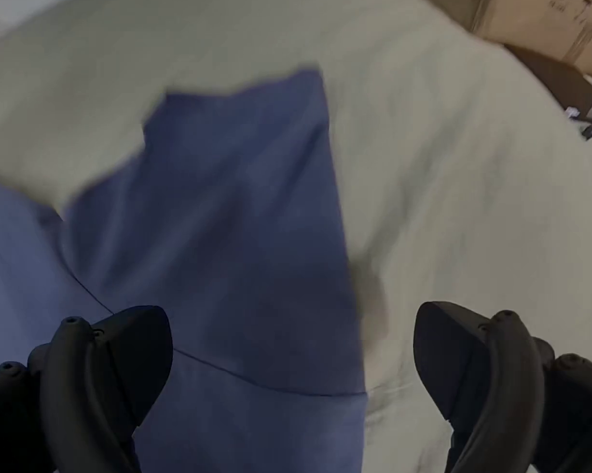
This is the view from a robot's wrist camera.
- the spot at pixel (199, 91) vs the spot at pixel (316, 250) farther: the spot at pixel (199, 91)
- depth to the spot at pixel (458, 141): 18 cm
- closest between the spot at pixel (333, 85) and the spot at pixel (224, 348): the spot at pixel (224, 348)
